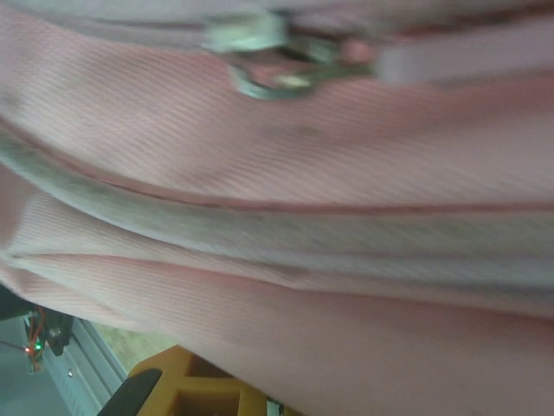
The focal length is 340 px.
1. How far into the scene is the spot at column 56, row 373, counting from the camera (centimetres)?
The spot at column 56, row 373 sits about 43.4 centimetres away.
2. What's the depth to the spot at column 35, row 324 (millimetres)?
The depth is 427 millimetres.
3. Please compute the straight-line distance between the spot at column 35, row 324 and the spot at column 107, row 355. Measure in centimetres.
15.3 centimetres
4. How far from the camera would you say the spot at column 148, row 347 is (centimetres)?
Roughly 29.9 centimetres.
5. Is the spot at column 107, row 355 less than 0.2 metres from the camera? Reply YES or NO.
NO
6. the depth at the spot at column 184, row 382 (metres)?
Around 0.059 metres.
